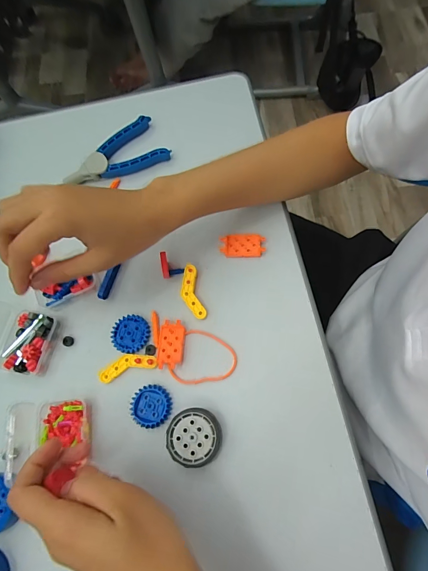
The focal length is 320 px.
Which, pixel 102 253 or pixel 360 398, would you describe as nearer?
pixel 102 253

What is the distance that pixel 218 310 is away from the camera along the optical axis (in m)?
0.34

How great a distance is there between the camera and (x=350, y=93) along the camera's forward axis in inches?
44.75

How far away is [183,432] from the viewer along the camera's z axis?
11.49 inches

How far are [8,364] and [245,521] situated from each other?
27.6 cm

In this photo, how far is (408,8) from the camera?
1.37 m

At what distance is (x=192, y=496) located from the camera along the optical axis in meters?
0.29

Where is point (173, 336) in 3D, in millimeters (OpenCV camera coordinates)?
(-40, 53, 332)

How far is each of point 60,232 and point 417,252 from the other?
12.05 inches

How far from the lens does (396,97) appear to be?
0.28 metres

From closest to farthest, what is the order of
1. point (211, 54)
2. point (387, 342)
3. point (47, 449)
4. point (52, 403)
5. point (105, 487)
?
point (105, 487)
point (47, 449)
point (387, 342)
point (52, 403)
point (211, 54)

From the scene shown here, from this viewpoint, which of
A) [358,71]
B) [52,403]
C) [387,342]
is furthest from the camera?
[358,71]

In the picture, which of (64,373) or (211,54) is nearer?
(64,373)

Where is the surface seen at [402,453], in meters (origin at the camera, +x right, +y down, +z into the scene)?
(0.156, 0.139, 0.251)

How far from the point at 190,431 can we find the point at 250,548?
0.11 metres

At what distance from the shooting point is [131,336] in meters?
0.34

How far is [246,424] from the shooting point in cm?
30.7

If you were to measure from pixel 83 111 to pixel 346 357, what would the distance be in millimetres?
474

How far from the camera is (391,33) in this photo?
53.40 inches

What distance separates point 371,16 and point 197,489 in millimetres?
1785

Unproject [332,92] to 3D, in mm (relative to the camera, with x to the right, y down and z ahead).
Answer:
(429, -691, 1151)

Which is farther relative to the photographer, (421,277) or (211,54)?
(211,54)

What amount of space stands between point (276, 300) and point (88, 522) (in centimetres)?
24.3
